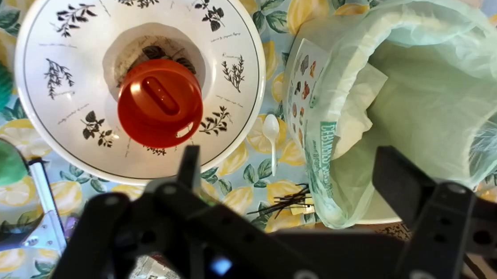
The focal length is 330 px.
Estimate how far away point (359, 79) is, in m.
0.493
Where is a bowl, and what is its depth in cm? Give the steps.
Location: (159, 106)
Endpoints: (160, 58), (160, 148)
Size in pixels = 148 - 58 = 90 px
Actual size ≈ 12.9 cm
Distance from the camera = focal length × actual size / size in pixels = 330 × 12.9 / 90 = 47.3 cm
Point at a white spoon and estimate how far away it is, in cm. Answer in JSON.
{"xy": [271, 133], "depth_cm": 59.0}
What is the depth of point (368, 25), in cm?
32.5
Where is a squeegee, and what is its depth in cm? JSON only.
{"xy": [46, 208], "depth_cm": 56.5}
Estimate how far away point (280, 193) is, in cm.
66.2
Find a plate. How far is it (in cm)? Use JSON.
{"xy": [228, 13], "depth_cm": 44.4}
